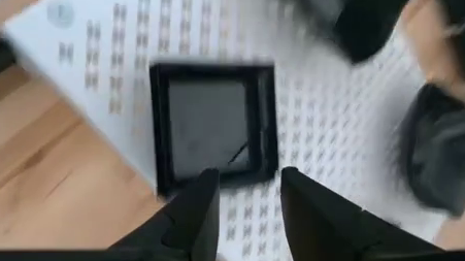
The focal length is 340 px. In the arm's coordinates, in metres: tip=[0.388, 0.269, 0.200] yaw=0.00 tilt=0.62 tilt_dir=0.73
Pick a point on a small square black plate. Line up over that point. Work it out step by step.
Small square black plate: at (211, 125)
Going straight down, the gripper lands at: (123, 161)
Offset right in the picture ≈ 0.009 m
Offset up in the picture ≈ 0.023 m
Picture right, in the arm's axes = (cos(yaw), sin(yaw)) = (cos(0.00), sin(0.00)) = (1.000, 0.000)
Picture up, in the arm's axes = (-sin(yaw), cos(yaw)) = (0.000, 1.000)
Move = offset right × picture right + offset up × picture up = 0.009 × (1.000, 0.000) + 0.023 × (0.000, 1.000) = (0.009, 0.023) m
Target = tip + move = (0.388, 0.269) + (0.009, 0.023) = (0.397, 0.292) m
Length of the move = √(0.009² + 0.023²) = 0.025 m
Lined up to begin with (within 0.02 m)? 0.025 ≥ 0.02, so no
